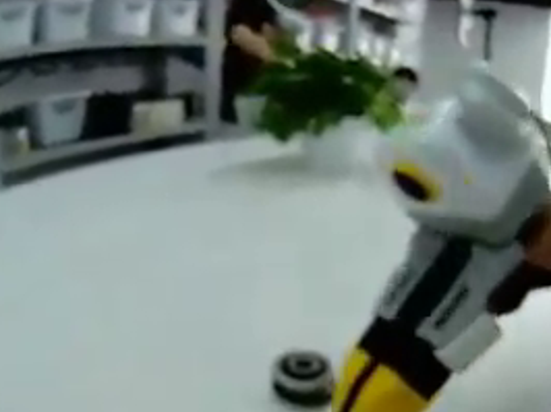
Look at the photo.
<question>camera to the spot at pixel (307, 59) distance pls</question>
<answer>The camera is 95.1 centimetres from the spot at pixel (307, 59).</answer>
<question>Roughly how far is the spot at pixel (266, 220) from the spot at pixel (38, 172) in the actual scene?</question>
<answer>About 229.0 centimetres.</answer>
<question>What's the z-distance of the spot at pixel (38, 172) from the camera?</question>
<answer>Roughly 241.6 centimetres.</answer>
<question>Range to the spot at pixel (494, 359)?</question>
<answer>Around 30.9 centimetres.</answer>
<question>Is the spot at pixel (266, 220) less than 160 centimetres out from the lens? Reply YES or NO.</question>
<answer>YES</answer>
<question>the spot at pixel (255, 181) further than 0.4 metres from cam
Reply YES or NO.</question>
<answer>YES</answer>
